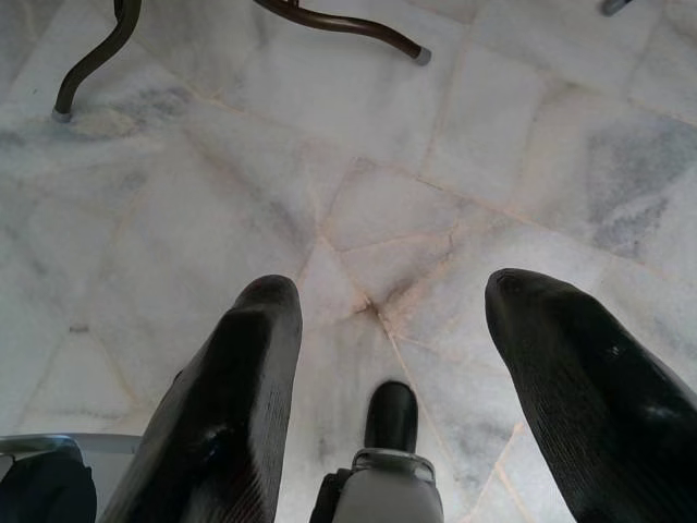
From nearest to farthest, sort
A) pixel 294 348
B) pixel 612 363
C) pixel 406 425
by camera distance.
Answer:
pixel 612 363 < pixel 294 348 < pixel 406 425

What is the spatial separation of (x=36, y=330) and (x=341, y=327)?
1.623 ft

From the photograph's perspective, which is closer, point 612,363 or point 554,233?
point 612,363

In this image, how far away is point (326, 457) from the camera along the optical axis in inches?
24.80

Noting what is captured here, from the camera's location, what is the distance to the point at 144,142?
75.5 cm

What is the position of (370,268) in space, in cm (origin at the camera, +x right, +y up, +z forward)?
(3.5, -2.1, 67.9)

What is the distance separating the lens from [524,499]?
59.9 centimetres

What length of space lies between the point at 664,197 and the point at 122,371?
88.4 cm

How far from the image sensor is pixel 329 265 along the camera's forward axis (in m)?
0.685

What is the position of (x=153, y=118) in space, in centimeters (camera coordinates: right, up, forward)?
(-34.4, 24.1, 76.6)

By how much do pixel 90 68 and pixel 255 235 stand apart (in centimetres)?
37.1

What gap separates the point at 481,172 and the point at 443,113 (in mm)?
119

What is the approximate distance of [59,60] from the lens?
0.825m

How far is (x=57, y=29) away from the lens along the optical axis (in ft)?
2.758

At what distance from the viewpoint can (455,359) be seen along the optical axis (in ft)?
2.110

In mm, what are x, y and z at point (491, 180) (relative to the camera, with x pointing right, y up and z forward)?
(229, 119, 693)

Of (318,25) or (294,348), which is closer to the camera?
(294,348)

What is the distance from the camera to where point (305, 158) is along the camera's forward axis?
723 mm

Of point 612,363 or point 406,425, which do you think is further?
point 406,425

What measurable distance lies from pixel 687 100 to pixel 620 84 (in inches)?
4.12

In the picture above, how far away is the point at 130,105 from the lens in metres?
0.779

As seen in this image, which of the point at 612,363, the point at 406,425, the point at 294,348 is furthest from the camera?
the point at 406,425

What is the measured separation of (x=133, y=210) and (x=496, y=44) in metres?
0.677
